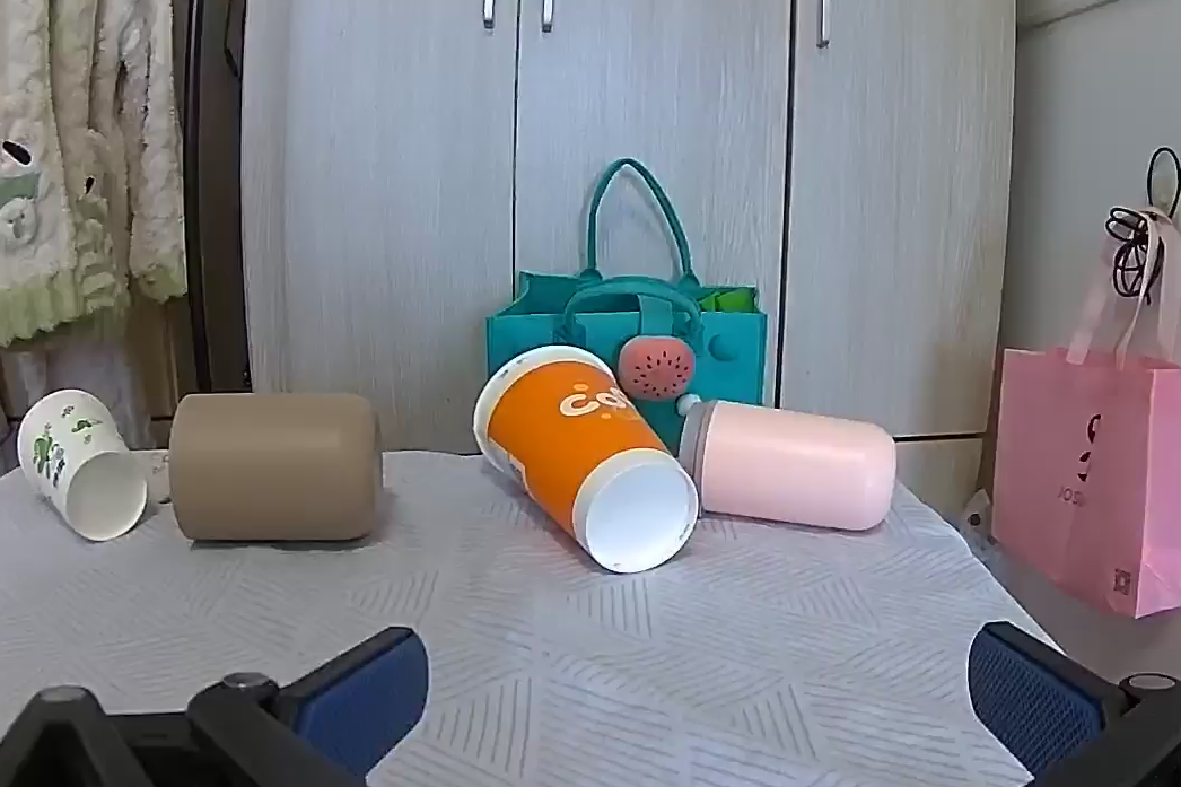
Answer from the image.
the orange cup how wide
Roughly is fine. Don't use digits.
sixty-six millimetres
What is the direct line distance between the orange cup seen at 556,422 and the pink tumbler seen at 750,457? Roughly is fine. Don't use digits.
one hundred three millimetres
